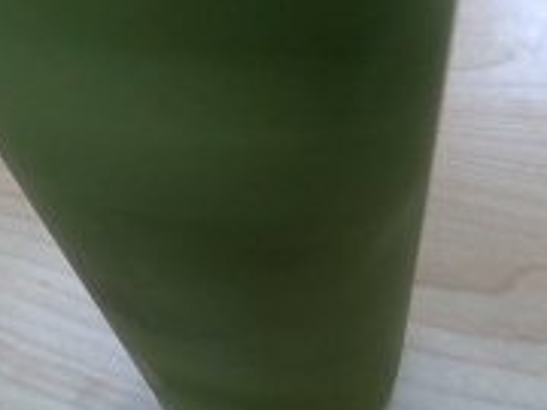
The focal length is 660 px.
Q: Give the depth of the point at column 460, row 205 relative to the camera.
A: Maybe 0.234 m.
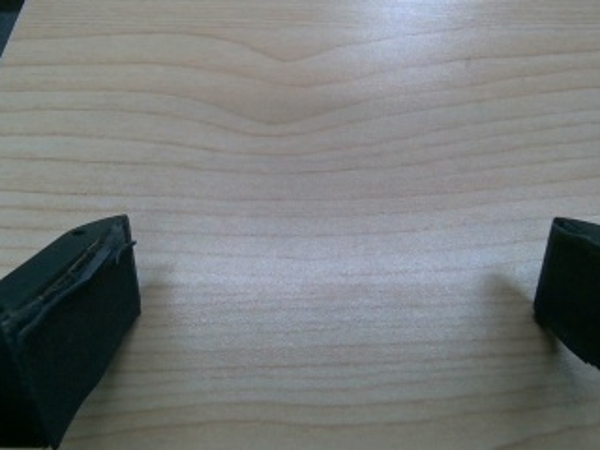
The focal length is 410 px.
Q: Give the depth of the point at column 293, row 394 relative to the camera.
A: Maybe 0.114 m.
